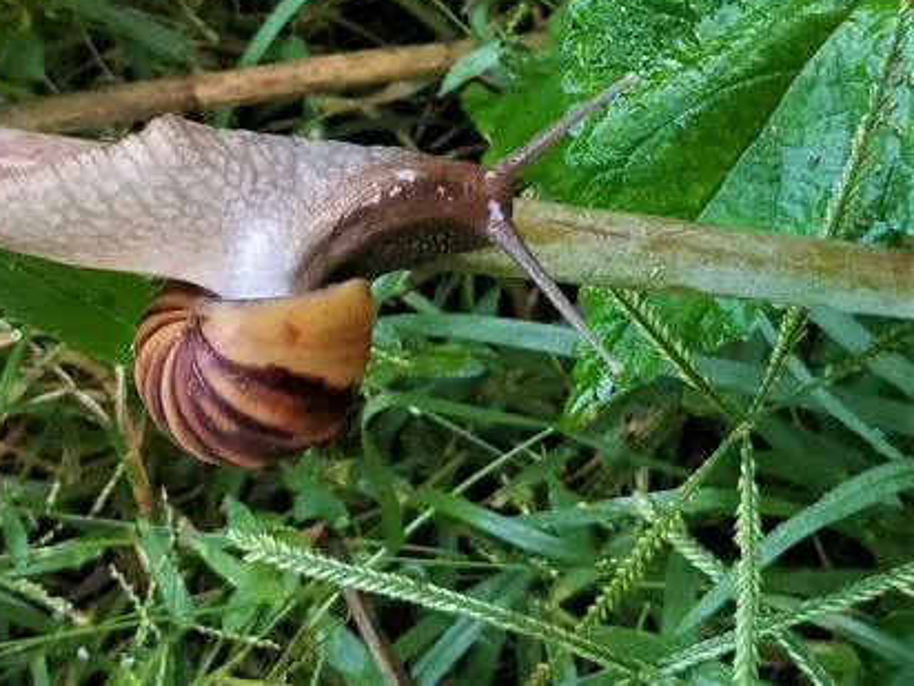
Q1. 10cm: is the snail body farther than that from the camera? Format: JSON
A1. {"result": true}

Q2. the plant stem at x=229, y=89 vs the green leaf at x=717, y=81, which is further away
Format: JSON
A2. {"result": "plant stem"}

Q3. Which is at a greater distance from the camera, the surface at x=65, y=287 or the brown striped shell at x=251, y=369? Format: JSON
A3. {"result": "surface at x=65, y=287"}

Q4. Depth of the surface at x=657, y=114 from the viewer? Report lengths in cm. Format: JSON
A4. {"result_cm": 30.6}

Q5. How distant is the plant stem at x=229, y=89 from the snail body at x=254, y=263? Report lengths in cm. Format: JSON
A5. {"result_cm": 10.8}

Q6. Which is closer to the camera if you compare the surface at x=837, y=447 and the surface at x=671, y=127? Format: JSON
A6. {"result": "surface at x=671, y=127"}

